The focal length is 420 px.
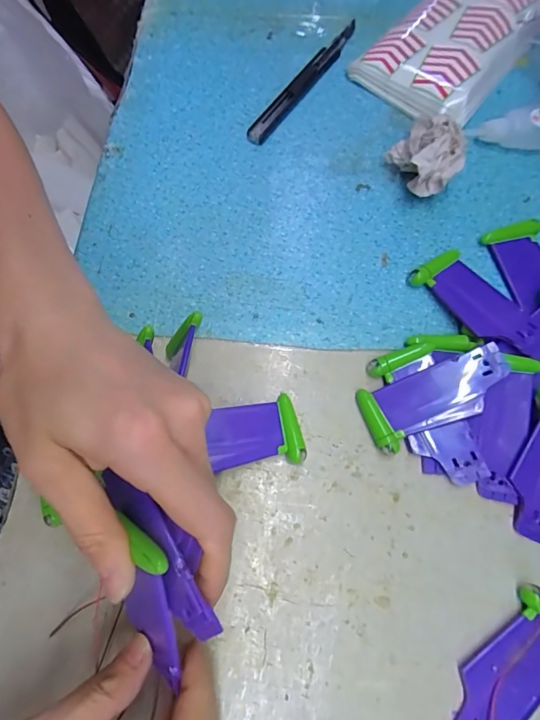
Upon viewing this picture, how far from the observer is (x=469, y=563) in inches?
10.12

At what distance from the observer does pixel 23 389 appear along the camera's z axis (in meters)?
0.148

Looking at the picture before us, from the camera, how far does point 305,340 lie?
29.3 cm

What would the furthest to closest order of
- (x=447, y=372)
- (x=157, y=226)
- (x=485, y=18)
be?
1. (x=485, y=18)
2. (x=157, y=226)
3. (x=447, y=372)

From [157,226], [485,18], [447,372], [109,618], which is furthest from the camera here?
[485,18]

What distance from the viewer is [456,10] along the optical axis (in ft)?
1.205

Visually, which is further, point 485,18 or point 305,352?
point 485,18

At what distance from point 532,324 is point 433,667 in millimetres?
215

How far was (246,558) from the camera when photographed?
246 millimetres

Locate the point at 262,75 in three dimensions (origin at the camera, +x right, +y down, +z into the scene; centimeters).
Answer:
(-0.8, -24.2, 36.3)

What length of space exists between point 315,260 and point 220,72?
0.196 meters

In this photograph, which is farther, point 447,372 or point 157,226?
point 157,226

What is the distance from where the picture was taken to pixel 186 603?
0.152m

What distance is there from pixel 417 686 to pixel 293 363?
19.5cm

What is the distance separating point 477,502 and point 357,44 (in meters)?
0.380

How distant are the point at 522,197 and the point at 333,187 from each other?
14.7 centimetres

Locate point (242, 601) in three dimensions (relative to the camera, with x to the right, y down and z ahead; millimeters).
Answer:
(-17, 140, 239)

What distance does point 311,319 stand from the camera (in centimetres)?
29.8

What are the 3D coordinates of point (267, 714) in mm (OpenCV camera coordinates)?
(-2, 191, 223)

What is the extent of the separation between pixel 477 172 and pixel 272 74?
18.8 centimetres

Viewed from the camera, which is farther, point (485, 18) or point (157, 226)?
point (485, 18)

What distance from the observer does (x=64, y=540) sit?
240 millimetres

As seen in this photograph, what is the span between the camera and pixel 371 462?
0.891 ft
